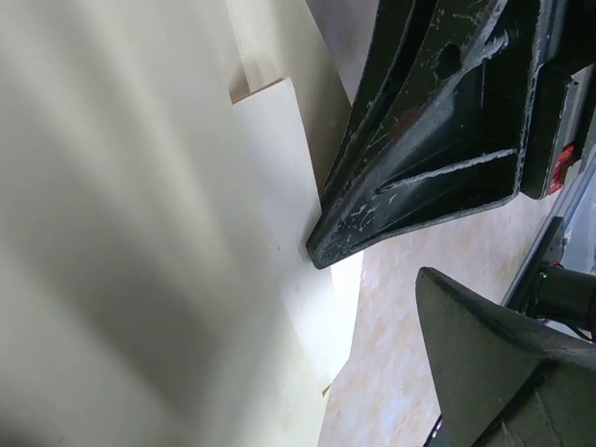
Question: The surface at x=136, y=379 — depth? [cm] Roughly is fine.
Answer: 11 cm

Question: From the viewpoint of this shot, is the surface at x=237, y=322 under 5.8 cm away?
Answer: Nope

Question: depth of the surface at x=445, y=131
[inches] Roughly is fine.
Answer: 5 in

